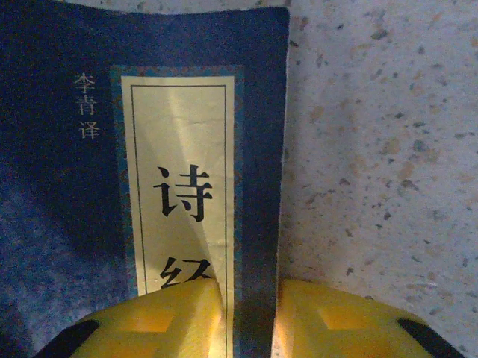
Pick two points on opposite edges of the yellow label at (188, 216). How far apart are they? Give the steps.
Actual span ≈ 2.9 cm
Edge pixels: (132, 216), (233, 216)
Span in the image = 233 − 132 = 101 px
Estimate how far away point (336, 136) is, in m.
0.071
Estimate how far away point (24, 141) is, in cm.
8.4
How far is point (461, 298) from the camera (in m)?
0.068
